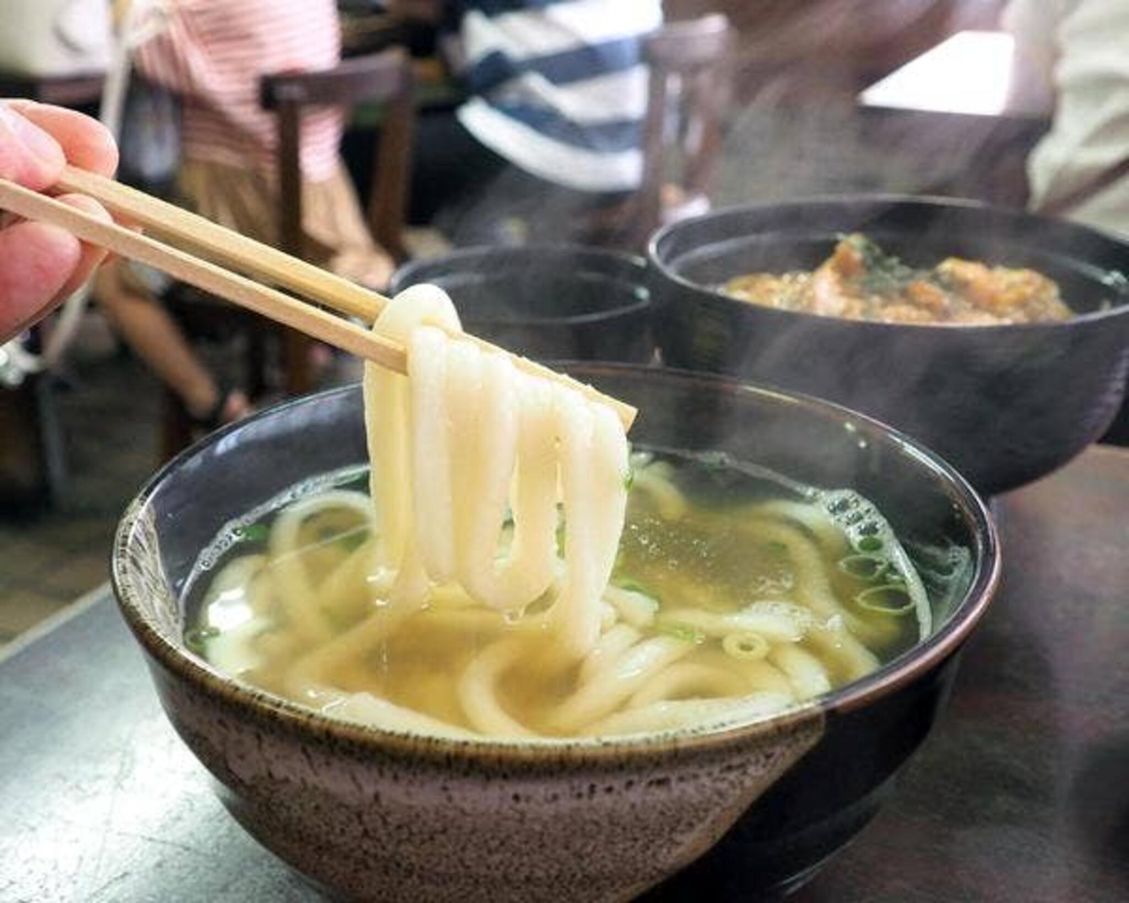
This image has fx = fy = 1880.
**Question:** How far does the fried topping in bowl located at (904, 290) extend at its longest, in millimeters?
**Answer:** I'd put the fried topping in bowl located at (904, 290) at 124mm.

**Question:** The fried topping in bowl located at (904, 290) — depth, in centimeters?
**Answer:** Estimated at 68.1cm.

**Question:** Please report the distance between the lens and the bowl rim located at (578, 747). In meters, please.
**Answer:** Its depth is about 0.415m.

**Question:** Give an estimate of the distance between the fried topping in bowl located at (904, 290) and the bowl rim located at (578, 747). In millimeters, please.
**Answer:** I'd say 317mm.

